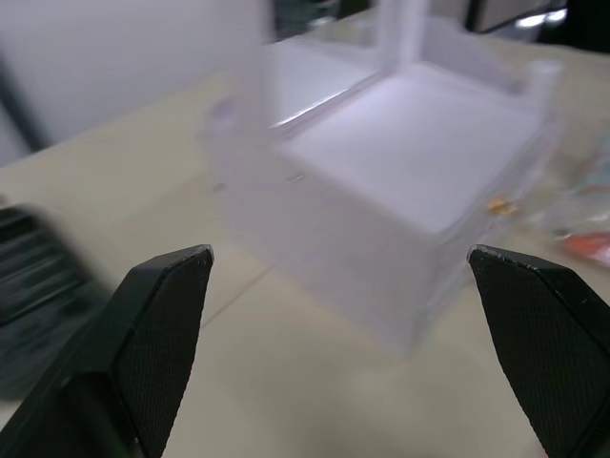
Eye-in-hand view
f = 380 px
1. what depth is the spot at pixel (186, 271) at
3.2 in
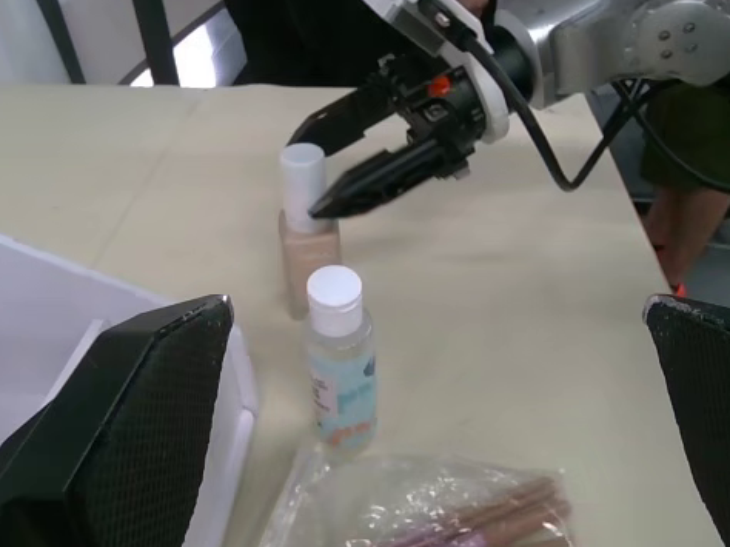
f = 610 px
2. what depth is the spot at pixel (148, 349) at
2.8 in
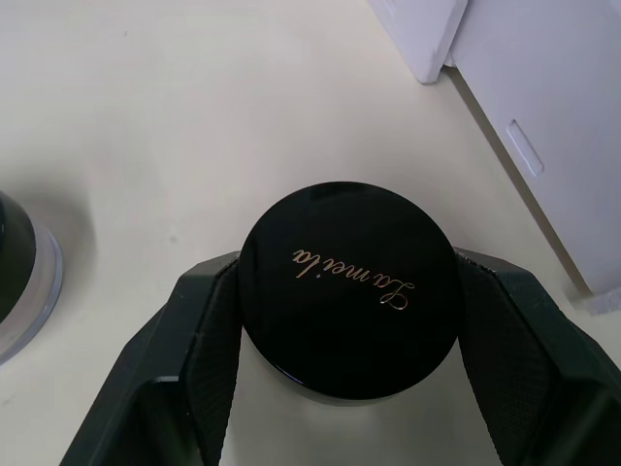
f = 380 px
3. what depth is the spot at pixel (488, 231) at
4.7 in
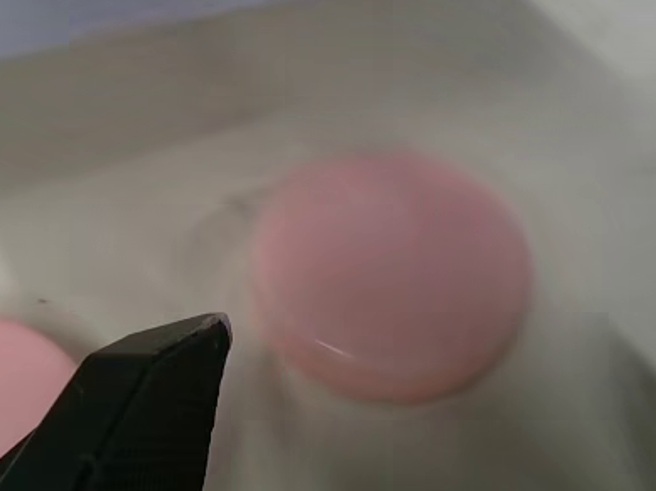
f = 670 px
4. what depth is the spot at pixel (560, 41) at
7.7 in
